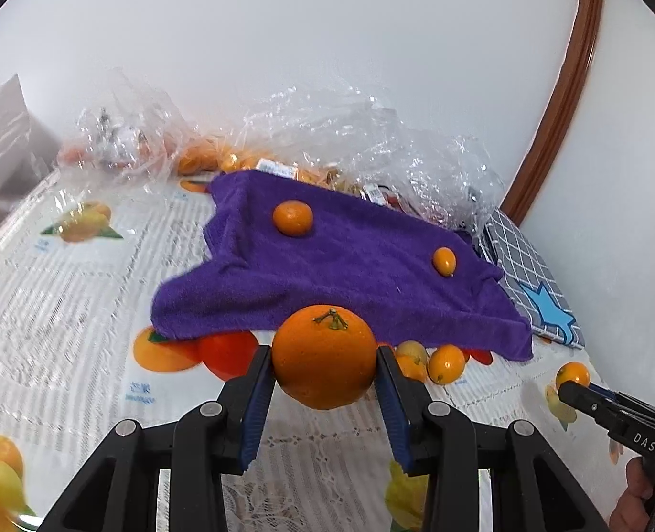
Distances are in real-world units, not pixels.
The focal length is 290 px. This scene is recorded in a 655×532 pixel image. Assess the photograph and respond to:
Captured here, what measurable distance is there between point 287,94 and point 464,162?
11.83 inches

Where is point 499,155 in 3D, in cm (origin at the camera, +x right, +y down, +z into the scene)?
(43.5, -28.4, 61.7)

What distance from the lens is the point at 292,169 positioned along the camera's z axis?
39.9 cm

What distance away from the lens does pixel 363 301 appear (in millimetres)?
211

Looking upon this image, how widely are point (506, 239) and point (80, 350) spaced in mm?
636

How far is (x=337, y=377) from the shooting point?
0.325 ft

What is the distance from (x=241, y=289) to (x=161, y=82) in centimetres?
41.6

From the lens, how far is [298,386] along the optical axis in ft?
0.330

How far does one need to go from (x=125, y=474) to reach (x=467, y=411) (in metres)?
0.236

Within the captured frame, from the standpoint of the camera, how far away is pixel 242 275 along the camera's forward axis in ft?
0.598

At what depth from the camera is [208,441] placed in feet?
0.201

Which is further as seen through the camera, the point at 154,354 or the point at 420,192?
the point at 420,192

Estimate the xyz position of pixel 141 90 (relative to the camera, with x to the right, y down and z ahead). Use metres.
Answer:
(-0.228, -0.221, 0.261)

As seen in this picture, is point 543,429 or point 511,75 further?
point 511,75

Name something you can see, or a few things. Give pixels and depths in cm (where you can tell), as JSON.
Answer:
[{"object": "table", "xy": [66, 338]}, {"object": "purple towel", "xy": [353, 276], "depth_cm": 29.1}, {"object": "kumquat", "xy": [445, 260], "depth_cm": 36.5}, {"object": "stemmed orange", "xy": [323, 357], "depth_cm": 9.9}, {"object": "grey checked cushion", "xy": [529, 281], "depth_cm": 45.2}, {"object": "small mandarin", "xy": [293, 218], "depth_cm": 29.4}]

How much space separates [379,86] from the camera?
0.459 meters

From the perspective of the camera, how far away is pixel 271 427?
144 mm

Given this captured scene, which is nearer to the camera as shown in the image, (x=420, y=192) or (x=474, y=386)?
(x=474, y=386)
